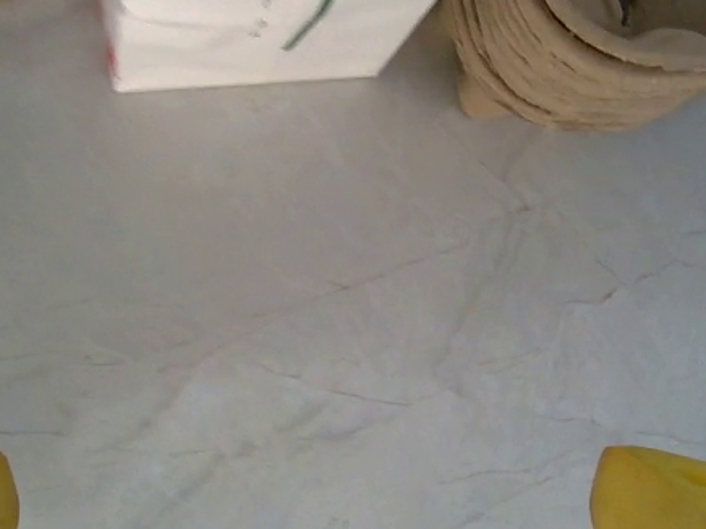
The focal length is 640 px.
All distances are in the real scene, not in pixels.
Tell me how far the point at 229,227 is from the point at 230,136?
0.123 ft

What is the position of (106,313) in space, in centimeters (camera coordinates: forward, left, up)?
(21.7, 8.7, -1.7)

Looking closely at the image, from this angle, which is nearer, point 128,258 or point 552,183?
point 128,258

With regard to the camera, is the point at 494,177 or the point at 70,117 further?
the point at 494,177

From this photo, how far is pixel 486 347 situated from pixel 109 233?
15.6 cm

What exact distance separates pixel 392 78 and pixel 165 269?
132mm

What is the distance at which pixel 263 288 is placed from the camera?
240 millimetres

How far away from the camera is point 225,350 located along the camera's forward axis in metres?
0.229

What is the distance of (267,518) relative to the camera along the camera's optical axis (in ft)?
0.728

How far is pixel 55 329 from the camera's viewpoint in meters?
0.210

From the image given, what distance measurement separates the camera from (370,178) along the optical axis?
0.267m

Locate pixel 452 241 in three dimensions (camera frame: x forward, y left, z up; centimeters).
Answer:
(27.4, -4.2, 1.0)

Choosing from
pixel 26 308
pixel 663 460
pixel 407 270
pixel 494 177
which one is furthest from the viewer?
pixel 494 177

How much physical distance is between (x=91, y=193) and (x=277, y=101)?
0.084 m

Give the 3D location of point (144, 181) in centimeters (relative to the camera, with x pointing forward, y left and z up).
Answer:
(23.2, 7.8, 3.1)

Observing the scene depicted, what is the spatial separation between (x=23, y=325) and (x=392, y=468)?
142 mm

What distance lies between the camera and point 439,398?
0.256 metres

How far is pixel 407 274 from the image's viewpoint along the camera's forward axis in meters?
0.263

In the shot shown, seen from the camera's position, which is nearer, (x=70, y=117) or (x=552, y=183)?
(x=70, y=117)

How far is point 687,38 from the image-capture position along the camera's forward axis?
0.219m

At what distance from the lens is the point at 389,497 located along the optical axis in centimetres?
24.0

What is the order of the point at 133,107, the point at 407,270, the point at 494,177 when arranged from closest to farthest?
the point at 133,107, the point at 407,270, the point at 494,177

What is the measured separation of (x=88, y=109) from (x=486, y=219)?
0.559 ft
